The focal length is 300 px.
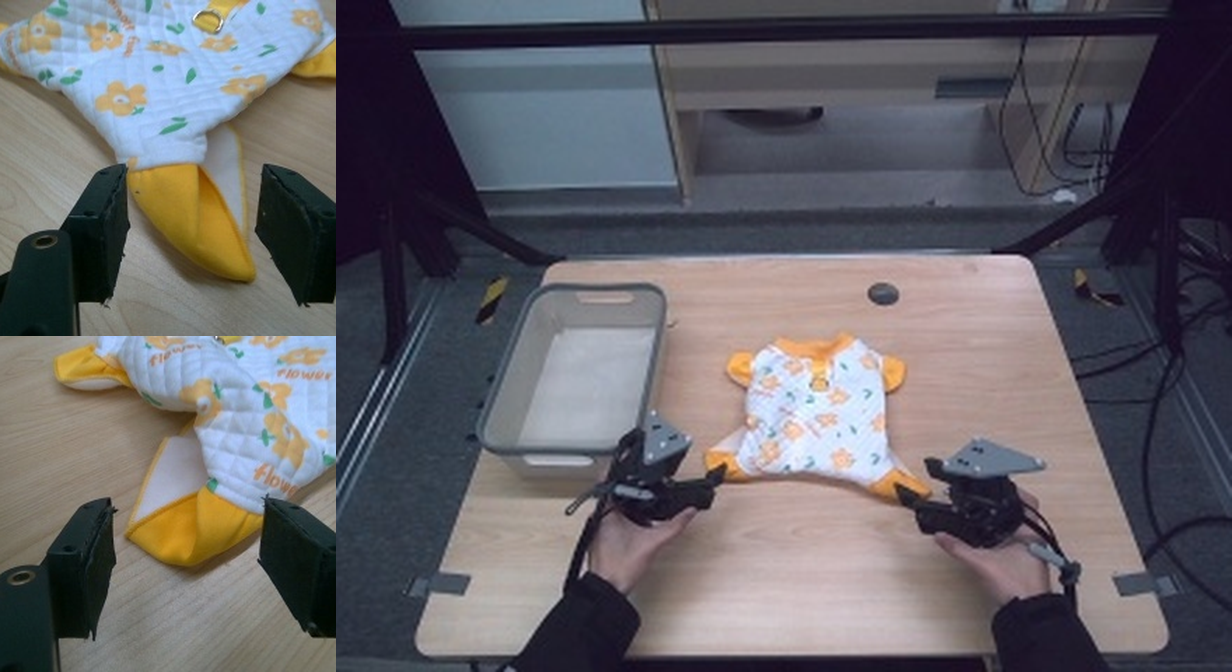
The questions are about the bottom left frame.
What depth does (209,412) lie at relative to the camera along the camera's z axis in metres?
0.16

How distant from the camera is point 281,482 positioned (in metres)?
0.15

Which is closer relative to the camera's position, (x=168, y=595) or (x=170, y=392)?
(x=168, y=595)

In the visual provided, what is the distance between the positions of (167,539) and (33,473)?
0.310 ft

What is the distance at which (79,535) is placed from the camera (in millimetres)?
78

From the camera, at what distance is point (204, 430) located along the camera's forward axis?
15.6 centimetres

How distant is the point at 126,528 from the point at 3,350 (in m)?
0.21

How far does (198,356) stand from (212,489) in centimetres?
7.9

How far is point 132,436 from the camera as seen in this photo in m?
0.20

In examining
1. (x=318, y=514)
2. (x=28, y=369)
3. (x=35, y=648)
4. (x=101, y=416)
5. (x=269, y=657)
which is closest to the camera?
(x=35, y=648)

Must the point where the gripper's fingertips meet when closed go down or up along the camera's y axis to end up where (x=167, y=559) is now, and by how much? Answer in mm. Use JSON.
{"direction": "down", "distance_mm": 19}

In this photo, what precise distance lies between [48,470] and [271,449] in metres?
0.13

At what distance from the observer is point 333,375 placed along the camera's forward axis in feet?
0.60

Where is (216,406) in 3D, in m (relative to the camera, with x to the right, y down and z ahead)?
(0.025, -0.050, 0.156)

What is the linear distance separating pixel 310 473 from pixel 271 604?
0.07 m

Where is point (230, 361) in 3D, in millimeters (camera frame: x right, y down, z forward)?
(34, -78, 167)

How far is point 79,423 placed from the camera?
0.667 feet

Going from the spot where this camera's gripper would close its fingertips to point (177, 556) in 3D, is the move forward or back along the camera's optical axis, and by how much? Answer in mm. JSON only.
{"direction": "forward", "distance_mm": 32}

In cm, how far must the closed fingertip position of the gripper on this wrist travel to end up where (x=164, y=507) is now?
4.5

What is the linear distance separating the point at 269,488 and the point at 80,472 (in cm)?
10.7

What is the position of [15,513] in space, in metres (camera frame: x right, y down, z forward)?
(-0.085, 0.005, 0.167)

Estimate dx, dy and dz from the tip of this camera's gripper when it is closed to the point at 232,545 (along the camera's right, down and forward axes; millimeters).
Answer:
(26, 12, 33)

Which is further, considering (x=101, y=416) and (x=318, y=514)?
(x=101, y=416)

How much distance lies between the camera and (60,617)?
2.85 inches

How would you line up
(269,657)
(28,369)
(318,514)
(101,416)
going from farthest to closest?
(28,369) > (101,416) > (318,514) > (269,657)

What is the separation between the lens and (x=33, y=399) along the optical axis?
217 mm

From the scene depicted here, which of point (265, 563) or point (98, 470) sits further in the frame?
point (98, 470)
